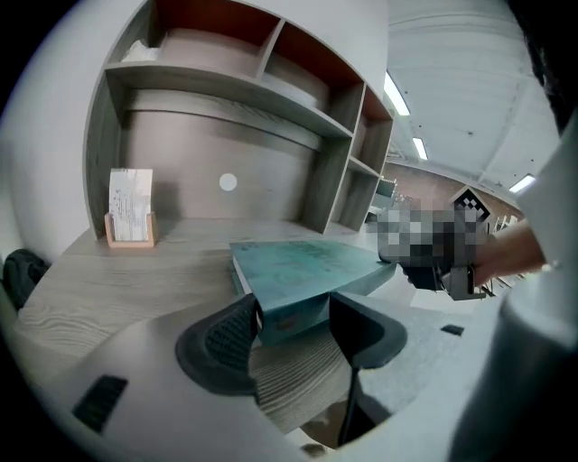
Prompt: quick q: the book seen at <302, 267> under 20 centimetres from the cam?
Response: Yes

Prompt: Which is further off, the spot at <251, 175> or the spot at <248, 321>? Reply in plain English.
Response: My answer is the spot at <251, 175>.

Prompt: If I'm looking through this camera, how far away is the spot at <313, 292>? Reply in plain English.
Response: The camera is 9.4 centimetres from the spot at <313, 292>.

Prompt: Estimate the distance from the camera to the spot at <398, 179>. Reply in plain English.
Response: Approximately 393.0 centimetres.

